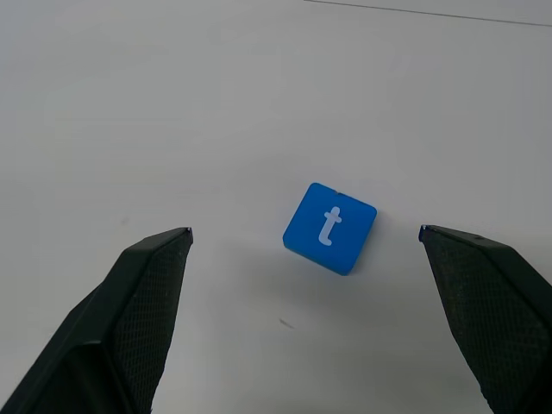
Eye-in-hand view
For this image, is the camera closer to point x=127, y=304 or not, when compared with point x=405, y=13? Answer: yes
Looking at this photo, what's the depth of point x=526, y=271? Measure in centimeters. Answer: 6.8 cm
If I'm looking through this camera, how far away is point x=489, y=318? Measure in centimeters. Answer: 7.0 cm
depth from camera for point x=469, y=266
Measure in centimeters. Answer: 7.8 cm
